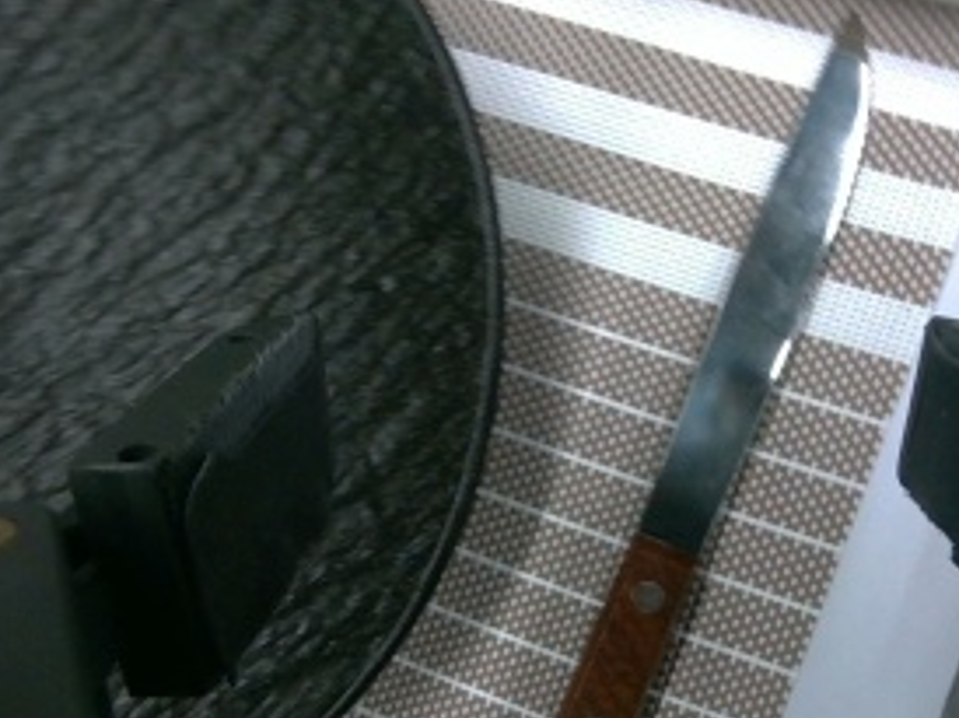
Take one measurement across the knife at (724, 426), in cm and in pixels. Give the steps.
Actual size ≈ 1.3 cm
Edges: (684, 410), (749, 436)
Size in pixels = √((749 − 684)² + (436 − 410)²) = 70 px
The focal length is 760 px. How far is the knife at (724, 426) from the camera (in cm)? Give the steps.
Distance from the camera = focal length × actual size ÷ size in pixels = 760 × 1.3 ÷ 70 = 14.1 cm
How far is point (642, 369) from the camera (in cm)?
14.9
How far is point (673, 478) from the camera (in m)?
0.144
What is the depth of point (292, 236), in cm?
15.0
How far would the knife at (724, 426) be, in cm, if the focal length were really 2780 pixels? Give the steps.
Distance from the camera = focal length × actual size ÷ size in pixels = 2780 × 1.3 ÷ 70 = 51.6 cm
